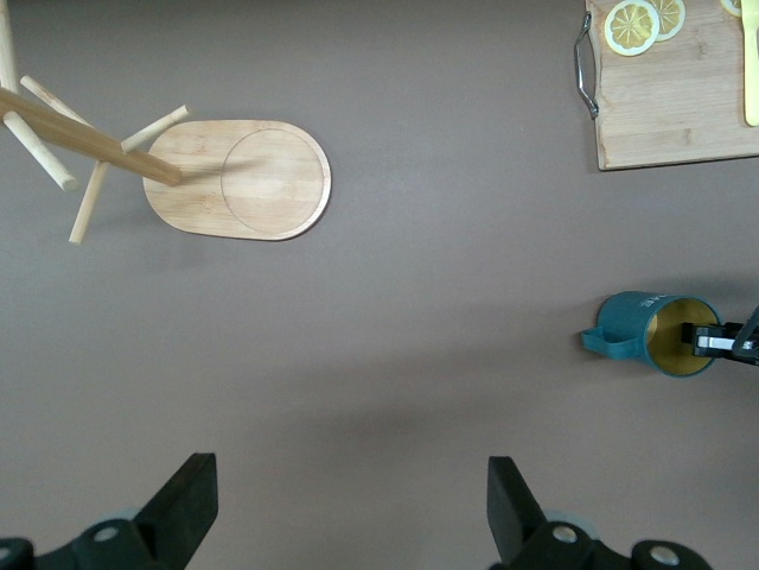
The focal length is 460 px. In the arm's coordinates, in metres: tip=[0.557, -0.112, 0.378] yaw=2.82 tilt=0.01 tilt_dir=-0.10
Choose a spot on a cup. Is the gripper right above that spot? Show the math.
Cup: at (638, 327)
Going straight down, the gripper lands at: (378, 313)
Offset right in the image ≈ 0.262 m
Offset up in the image ≈ -0.008 m
Image right, in the arm's axes = (cos(yaw), sin(yaw)) = (cos(2.82), sin(2.82)) = (-0.949, 0.316)
Image up, in the arm's axes = (-sin(yaw), cos(yaw)) = (-0.316, -0.949)
Move = offset right · image right + offset up · image up = 0.262 · (-0.949, 0.316) + (-0.008) · (-0.316, -0.949) = (-0.246, 0.090) m
New position = tip + move = (0.557, -0.112) + (-0.246, 0.090) = (0.311, -0.022) m
Length of the move = √((-0.246)² + 0.090²) = 0.262 m
Lined up (within 0.02 m)? 0.262 ≥ 0.02, so no
